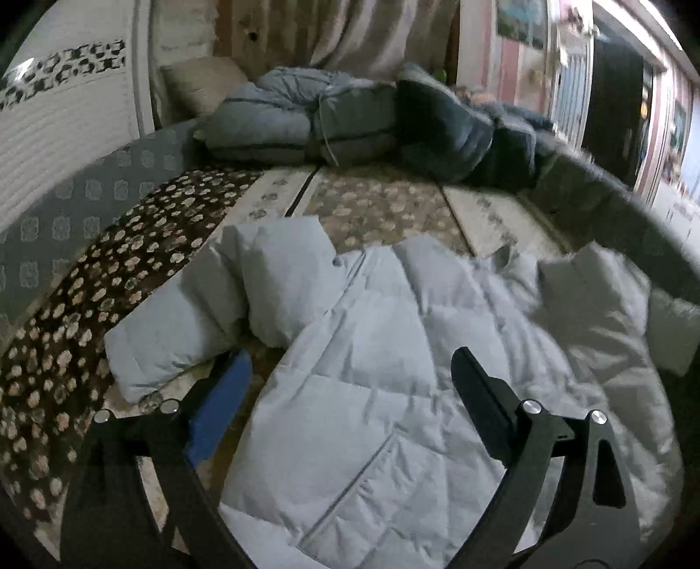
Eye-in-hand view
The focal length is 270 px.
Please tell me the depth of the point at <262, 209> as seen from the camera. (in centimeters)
approximately 69.2 cm
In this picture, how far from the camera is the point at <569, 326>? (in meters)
approximately 0.306 m
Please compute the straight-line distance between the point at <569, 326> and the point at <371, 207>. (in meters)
approximately 0.532 m
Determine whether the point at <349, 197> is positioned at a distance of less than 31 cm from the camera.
nope
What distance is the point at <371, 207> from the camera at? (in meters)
approximately 0.681 m
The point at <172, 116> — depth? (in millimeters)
approximately 1159 mm
